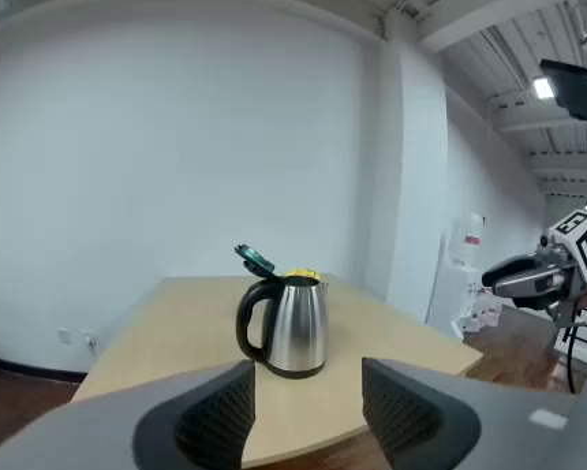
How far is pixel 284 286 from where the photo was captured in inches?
15.92

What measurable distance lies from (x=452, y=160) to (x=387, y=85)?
121.0cm

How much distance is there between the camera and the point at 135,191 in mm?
971

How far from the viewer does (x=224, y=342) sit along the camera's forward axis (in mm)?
505

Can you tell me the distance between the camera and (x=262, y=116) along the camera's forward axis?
1.160 meters

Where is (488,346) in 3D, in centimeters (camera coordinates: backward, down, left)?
(-146.3, 114.7, -208.3)

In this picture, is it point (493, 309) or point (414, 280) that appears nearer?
point (414, 280)

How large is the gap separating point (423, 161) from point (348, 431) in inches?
62.90

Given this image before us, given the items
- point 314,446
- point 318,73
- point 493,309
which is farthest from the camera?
point 493,309

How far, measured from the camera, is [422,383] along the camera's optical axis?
63 millimetres

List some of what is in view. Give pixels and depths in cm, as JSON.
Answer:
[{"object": "teapot", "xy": [288, 325], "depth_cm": 38.1}]

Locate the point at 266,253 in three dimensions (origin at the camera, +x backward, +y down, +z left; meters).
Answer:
(-1.238, 0.110, 0.162)

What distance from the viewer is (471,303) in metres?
1.369

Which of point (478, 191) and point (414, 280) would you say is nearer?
point (414, 280)

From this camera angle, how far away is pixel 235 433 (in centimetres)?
7.8

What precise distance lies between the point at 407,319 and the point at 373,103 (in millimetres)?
1556

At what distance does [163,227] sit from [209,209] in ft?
0.893

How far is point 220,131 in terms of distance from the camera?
42.99 inches
